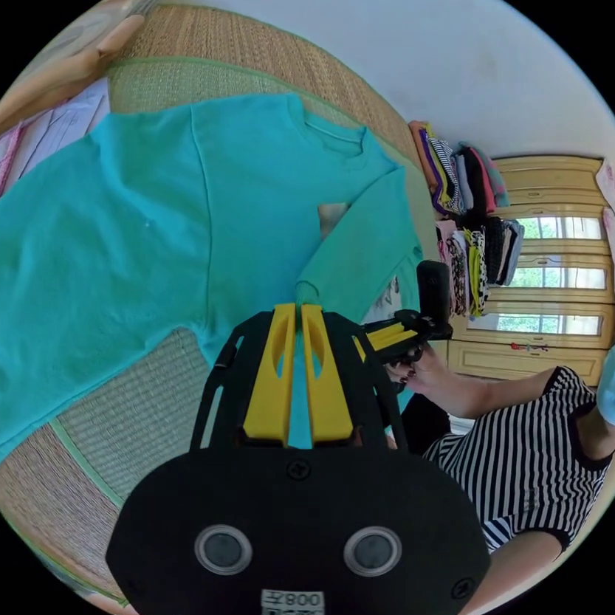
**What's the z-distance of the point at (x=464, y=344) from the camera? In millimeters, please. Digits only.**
1804

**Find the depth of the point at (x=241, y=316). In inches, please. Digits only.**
9.4

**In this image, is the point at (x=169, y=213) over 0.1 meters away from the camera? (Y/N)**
Y

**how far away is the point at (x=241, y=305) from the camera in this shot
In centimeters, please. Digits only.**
24.1

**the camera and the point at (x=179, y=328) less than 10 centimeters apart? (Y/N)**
N

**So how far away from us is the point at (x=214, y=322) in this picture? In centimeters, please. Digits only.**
20.9

